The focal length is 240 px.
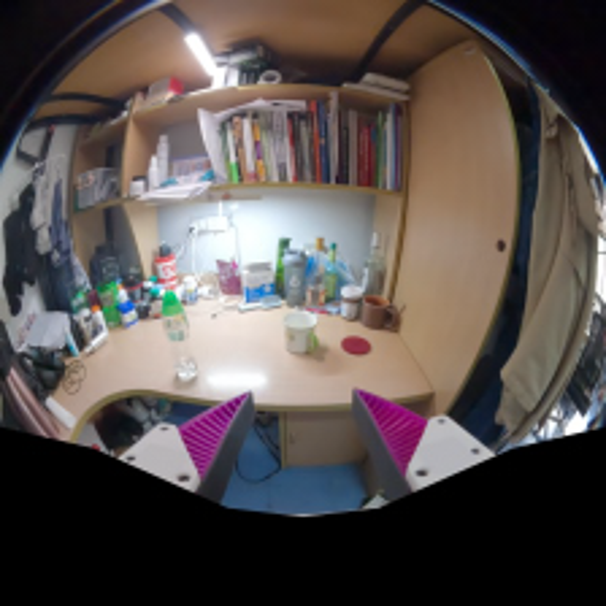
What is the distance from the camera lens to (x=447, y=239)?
0.49 m

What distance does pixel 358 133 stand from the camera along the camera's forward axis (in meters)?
0.62

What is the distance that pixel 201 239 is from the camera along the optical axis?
1.05m

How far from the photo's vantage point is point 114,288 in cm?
66.5

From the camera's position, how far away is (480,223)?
36.5 cm

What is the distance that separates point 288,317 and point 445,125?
71.5cm

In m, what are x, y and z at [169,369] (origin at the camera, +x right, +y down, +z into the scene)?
(-0.364, 0.183, 0.550)

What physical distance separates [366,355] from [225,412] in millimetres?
607

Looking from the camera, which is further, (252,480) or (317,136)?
(252,480)

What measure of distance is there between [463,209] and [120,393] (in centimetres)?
95.2

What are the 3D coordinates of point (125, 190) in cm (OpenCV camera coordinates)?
(-64.7, -40.6, 59.9)

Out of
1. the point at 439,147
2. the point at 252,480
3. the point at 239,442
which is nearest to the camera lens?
the point at 239,442

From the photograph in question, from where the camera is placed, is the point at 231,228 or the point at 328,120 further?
the point at 231,228

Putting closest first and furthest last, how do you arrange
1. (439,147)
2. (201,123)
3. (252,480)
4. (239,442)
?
(239,442) < (439,147) < (201,123) < (252,480)

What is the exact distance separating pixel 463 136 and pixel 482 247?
0.888 feet

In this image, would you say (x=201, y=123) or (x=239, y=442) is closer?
(x=239, y=442)

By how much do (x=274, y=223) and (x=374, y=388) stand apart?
83.6 centimetres

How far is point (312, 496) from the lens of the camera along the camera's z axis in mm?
836

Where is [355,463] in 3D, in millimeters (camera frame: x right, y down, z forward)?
(277, 854, 1008)

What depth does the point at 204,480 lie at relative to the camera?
0.06 meters

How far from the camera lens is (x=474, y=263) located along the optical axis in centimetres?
39.7

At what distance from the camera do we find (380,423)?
0.347 ft

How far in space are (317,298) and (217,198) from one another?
0.52 meters
